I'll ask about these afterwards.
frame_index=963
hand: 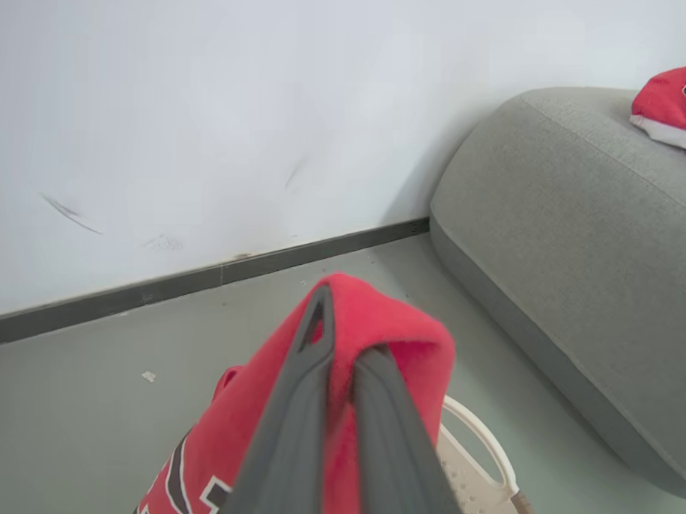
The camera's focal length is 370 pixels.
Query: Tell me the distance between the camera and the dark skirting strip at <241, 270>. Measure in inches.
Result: 21.7
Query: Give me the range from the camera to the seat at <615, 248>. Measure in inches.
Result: 15.7
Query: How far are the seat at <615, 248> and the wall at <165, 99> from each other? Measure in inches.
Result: 19.3
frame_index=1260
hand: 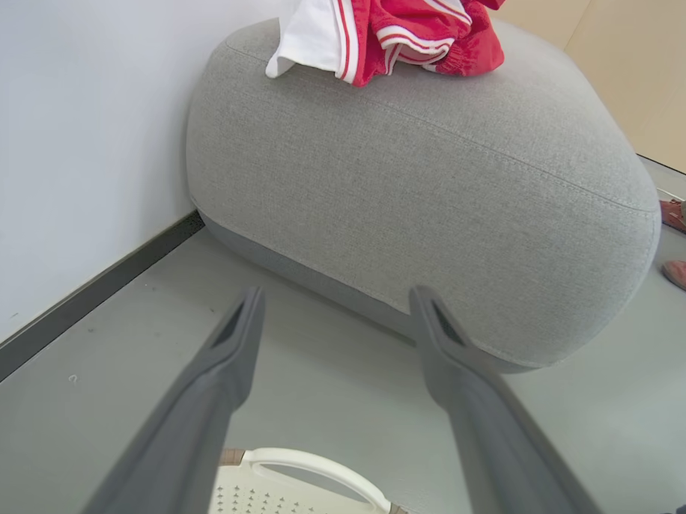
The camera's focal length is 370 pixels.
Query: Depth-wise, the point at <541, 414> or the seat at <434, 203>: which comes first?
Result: seat at <434, 203>
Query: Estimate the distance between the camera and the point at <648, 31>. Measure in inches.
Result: 55.4
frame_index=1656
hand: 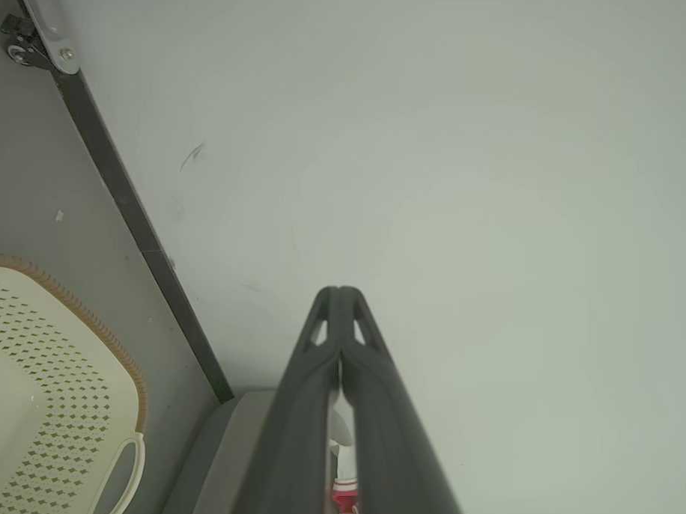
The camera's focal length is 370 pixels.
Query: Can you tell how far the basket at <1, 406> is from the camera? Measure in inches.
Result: 16.2
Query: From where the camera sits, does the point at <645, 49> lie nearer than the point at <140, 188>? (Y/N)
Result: Y
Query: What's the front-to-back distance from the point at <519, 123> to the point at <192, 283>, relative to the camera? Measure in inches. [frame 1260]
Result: 6.9
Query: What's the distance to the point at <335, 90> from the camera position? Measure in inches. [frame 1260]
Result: 14.2
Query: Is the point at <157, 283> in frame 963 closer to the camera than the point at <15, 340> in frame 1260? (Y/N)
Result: N
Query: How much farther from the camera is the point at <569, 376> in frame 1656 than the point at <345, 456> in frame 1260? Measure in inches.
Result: 12.9
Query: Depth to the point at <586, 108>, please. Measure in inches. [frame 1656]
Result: 18.0
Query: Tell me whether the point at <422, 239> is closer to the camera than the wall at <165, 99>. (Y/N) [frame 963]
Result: N
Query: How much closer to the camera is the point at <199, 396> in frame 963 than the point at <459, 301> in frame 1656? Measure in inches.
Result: 9.7
